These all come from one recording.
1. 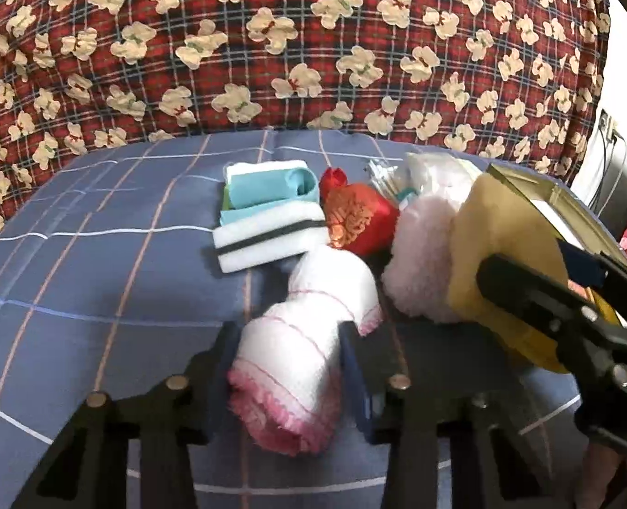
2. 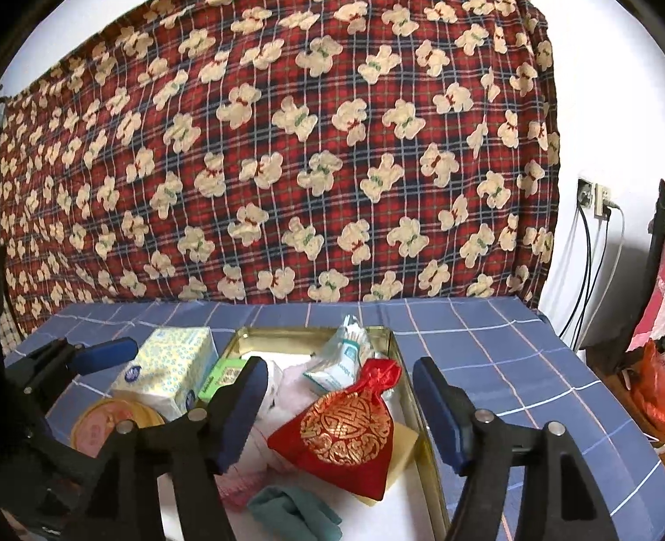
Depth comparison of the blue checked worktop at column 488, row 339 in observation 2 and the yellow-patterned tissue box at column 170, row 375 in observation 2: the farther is the blue checked worktop.
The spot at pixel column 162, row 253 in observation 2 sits 451 millimetres from the camera.
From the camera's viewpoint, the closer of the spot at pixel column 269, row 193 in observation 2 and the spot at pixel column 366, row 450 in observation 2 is the spot at pixel column 366, row 450 in observation 2.
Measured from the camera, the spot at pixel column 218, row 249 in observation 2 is 460 millimetres away.
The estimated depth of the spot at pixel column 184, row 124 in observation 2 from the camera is 362 millimetres.
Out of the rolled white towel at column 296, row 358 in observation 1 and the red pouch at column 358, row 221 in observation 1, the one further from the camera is the red pouch.
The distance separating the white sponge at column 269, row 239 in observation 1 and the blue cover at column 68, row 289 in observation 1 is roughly 168 millimetres.
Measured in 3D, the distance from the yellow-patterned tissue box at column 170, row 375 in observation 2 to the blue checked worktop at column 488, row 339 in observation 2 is 441 millimetres.
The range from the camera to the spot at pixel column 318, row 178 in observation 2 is 427 millimetres.
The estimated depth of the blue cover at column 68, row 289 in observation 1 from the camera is 154 millimetres.
